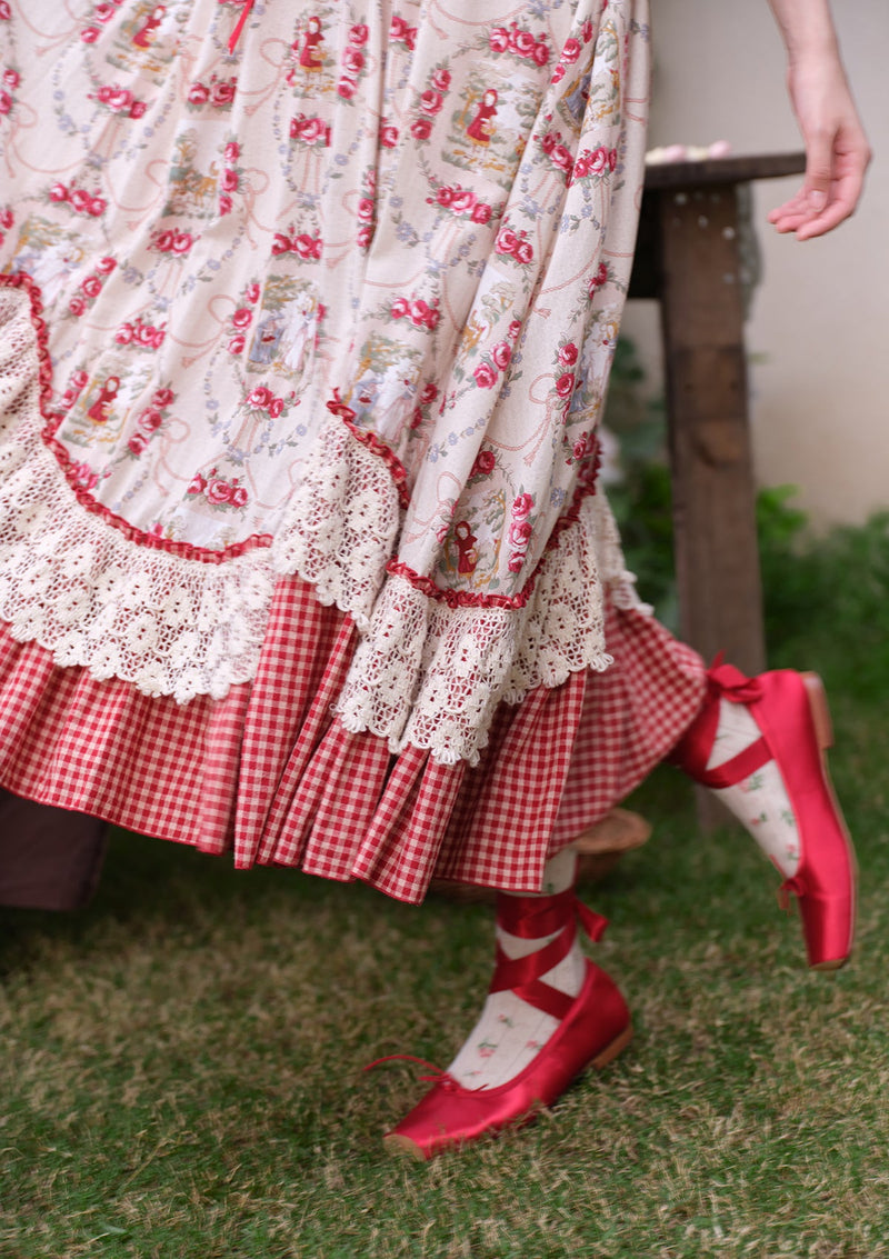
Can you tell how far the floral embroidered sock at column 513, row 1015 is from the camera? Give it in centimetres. Close to 131.0 cm.
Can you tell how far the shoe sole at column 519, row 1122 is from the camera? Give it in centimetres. Close to 125.6 cm.
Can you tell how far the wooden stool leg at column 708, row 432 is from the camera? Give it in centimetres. Close to 174.3 cm.
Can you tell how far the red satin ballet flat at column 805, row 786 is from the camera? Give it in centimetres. Close to 133.3 cm.
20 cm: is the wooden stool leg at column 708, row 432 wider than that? no
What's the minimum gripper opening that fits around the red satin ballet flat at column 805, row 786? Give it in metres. Best guess: 0.095 m.
